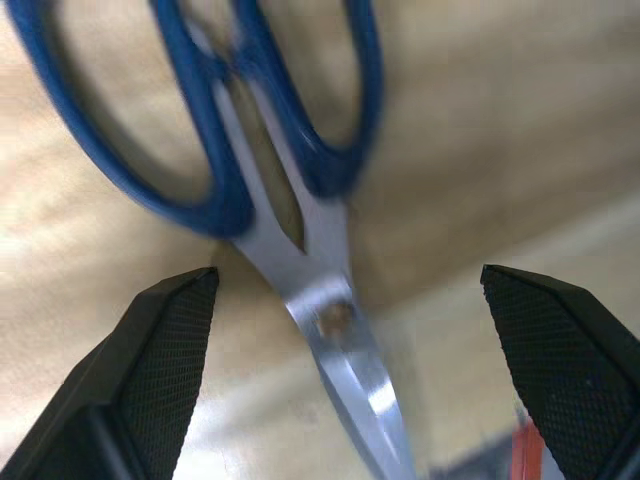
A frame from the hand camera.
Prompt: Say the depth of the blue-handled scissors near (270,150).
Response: 4.1 inches

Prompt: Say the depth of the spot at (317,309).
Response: 4.3 inches

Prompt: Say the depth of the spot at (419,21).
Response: 4.5 inches

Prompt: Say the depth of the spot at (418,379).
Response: 4.9 inches

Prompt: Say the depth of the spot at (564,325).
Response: 2.9 inches

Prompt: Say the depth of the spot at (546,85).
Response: 5.0 inches

